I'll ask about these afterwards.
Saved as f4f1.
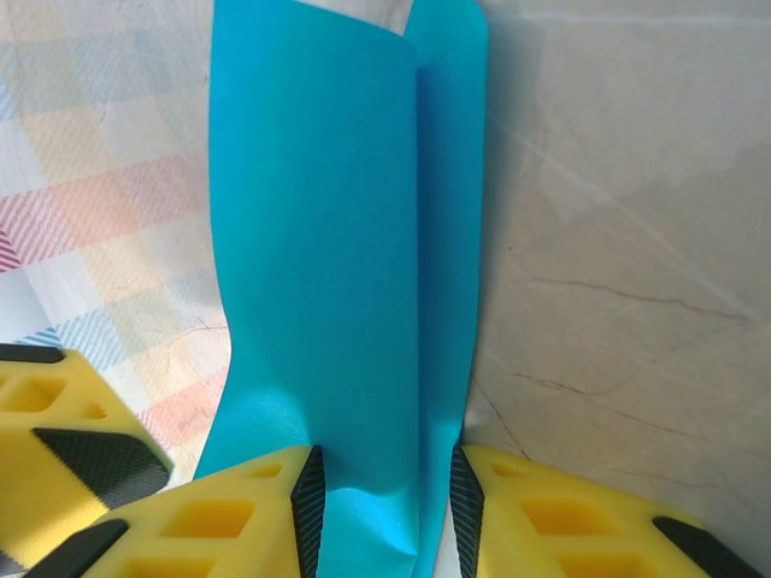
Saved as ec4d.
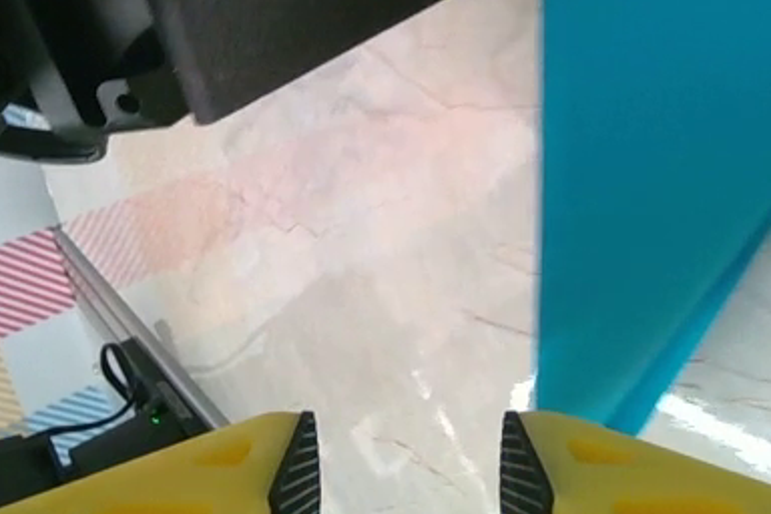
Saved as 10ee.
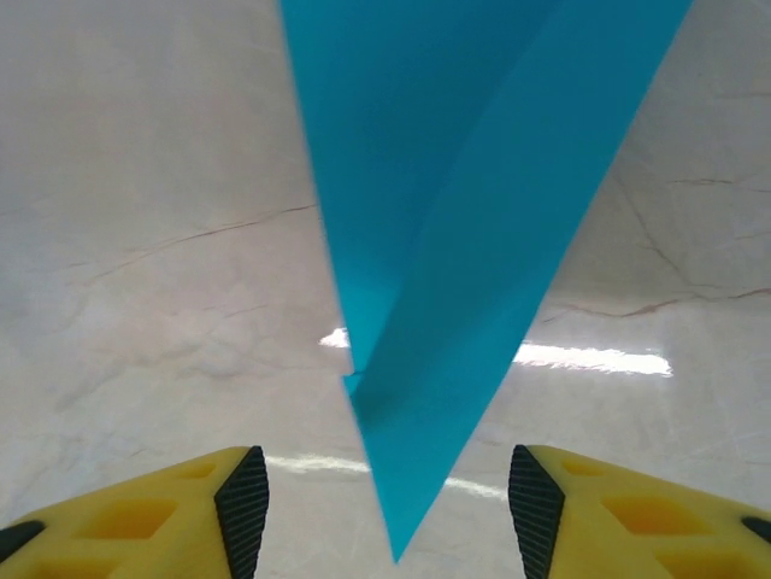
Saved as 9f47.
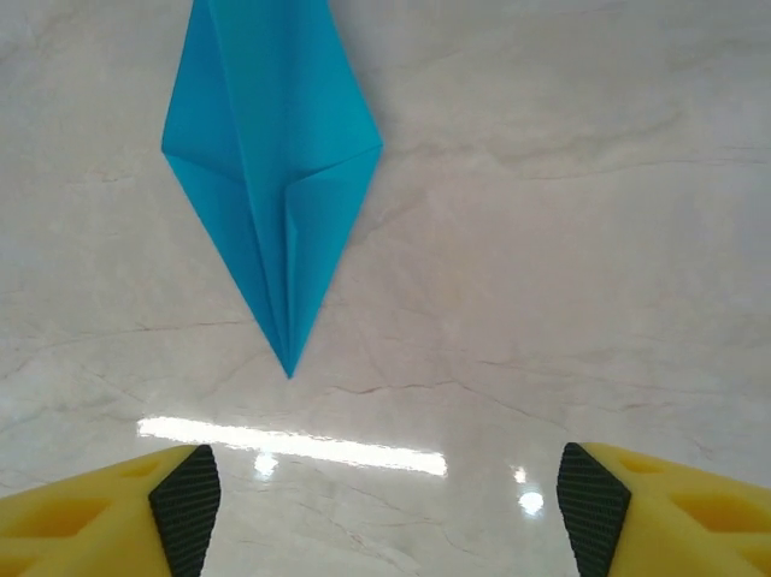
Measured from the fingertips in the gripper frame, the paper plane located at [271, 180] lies 5 cm to the left, 2 cm up and 15 cm forward.
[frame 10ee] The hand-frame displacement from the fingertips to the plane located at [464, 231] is 2 cm to the right, 3 cm up and 5 cm forward.
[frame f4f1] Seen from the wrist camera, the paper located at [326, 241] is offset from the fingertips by 1 cm to the left.
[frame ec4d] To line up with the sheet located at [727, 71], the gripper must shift right.
